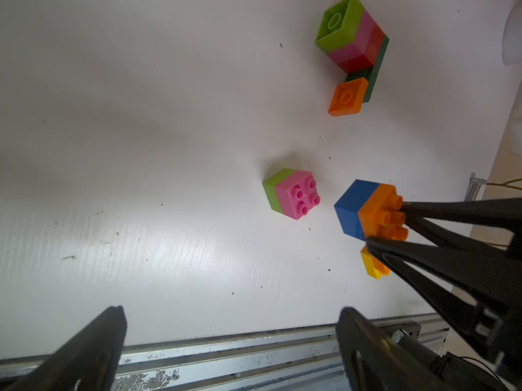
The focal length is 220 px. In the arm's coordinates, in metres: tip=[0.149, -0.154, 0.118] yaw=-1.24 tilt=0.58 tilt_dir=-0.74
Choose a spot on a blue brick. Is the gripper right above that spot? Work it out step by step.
Blue brick: at (357, 194)
Spot straight below the gripper: (168, 235)
Error right in the image ≈ 0.146 m
Error up in the image ≈ 0.030 m
Image right, in the arm's axes = (cos(yaw), sin(yaw)) = (cos(-1.24), sin(-1.24)) = (0.325, -0.946)
Image up, in the arm's axes = (-sin(yaw), cos(yaw)) = (0.946, 0.325)
Move = error right * image right + error up * image up = 0.146 * (0.325, -0.946) + 0.030 * (0.946, 0.325) = (0.076, -0.128) m
New position = tip + move = (0.149, -0.154) + (0.076, -0.128) = (0.225, -0.282) m
Distance to move = sqrt(0.076^2 + (-0.128)^2) = 0.149 m
Lined up (within 0.02 m)? 0.149 >= 0.02, so no
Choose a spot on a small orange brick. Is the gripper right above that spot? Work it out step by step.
Small orange brick: at (348, 96)
Spot straight below the gripper: (168, 235)
Error right in the image ≈ 0.191 m
Error up in the image ≈ 0.117 m
Image right, in the arm's axes = (cos(yaw), sin(yaw)) = (cos(-1.24), sin(-1.24)) = (0.325, -0.946)
Image up, in the arm's axes = (-sin(yaw), cos(yaw)) = (0.946, 0.325)
Move = error right * image right + error up * image up = 0.191 * (0.325, -0.946) + 0.117 * (0.946, 0.325) = (0.173, -0.143) m
New position = tip + move = (0.149, -0.154) + (0.173, -0.143) = (0.322, -0.297) m
Distance to move = sqrt(0.173^2 + (-0.143)^2) = 0.224 m
Lined up (within 0.02 m)? 0.224 >= 0.02, so no
